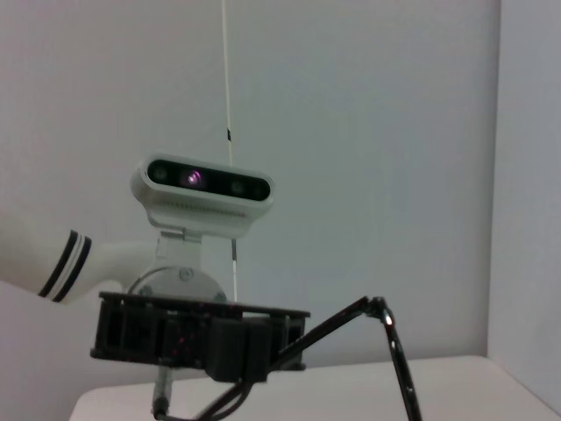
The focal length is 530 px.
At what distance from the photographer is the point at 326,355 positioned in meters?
0.797

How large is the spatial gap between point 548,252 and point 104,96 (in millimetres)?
576

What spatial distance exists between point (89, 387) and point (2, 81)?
1.371 ft

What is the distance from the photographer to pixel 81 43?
2.174 ft

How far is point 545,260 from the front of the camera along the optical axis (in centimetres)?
64.0

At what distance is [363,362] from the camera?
2.624 feet

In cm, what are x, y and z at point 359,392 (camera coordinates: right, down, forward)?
(9.6, 23.8, 70.2)

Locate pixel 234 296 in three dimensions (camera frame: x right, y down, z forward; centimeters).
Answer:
(-7.4, 11.9, 75.1)

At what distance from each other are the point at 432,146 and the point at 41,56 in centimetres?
52.3

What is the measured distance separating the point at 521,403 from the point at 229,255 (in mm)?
425

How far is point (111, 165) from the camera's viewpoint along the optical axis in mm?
704

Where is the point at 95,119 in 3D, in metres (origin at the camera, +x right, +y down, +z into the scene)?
(-0.245, -0.118, 0.684)

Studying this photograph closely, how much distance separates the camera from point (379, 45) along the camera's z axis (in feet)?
2.322

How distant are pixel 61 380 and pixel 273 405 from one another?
301 millimetres

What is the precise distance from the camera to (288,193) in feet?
2.417

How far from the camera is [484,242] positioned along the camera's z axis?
0.784 m

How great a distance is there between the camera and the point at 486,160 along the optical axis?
75.3 cm

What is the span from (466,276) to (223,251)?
0.365 m
